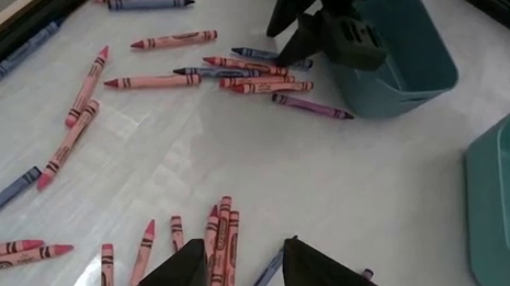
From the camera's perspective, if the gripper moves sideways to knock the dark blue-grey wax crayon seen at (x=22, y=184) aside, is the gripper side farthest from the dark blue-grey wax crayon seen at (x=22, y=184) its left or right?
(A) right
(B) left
(A)
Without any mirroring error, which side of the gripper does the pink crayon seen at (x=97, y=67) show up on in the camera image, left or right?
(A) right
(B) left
(B)
